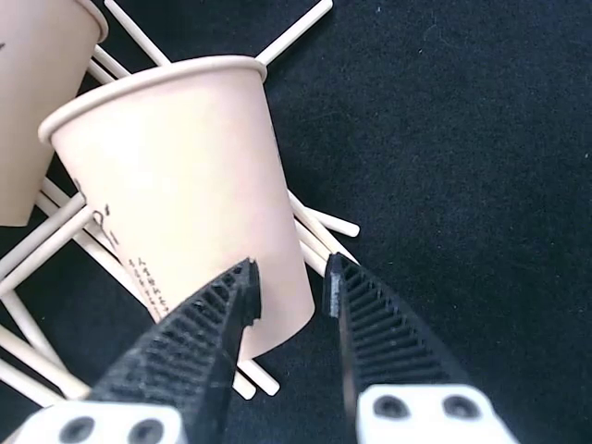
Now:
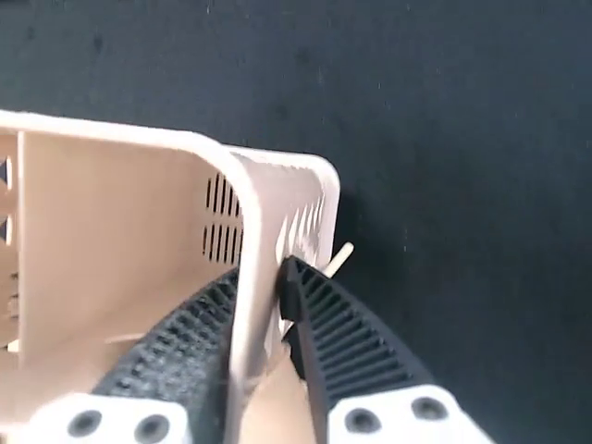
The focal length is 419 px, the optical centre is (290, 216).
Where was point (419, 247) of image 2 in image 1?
[456, 63]
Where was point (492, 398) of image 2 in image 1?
[486, 234]
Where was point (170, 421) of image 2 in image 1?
on the gripper
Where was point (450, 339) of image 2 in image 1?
[459, 166]
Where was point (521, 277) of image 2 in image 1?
[553, 123]
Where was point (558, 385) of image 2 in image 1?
[557, 238]
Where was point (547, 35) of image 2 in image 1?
out of view
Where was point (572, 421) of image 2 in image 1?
[561, 277]
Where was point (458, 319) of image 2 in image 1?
[475, 148]
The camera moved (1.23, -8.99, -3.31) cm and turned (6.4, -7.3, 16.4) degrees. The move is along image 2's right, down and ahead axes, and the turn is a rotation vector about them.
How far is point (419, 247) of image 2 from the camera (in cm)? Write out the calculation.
Same point in image 1: (456, 63)
Lens distortion: small
Corrected for the turn = (456, 63) rotated by (-6.4, 7.3, -16.4) degrees = (467, 59)
Shift in y = 59 - 247 = -188 px
Pixels from centre = 59 - 216 = -157 px
Depth = (focal length * move down - pixels from centre * move ahead) / shift = (419 * (-8.99) - (-157) * (-3.31)) / (-188) = (-3766.81 - 519.67) / (-188) = -4286.48 / (-188) = 22.8 cm
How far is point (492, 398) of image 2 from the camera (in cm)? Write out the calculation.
Same point in image 1: (486, 234)
Lens distortion: small
Corrected for the turn = (486, 234) rotated by (-6.4, 7.3, -16.4) degrees = (560, 215)
Shift in y = 215 - 398 = -183 px
Pixels from centre = 215 - 216 = -1 px
Depth = (focal length * move down - pixels from centre * move ahead) / shift = (419 * (-8.99) - (-1) * (-3.31)) / (-183) = (-3766.81 - 3.31) / (-183) = -3770.12 / (-183) = 20.6 cm
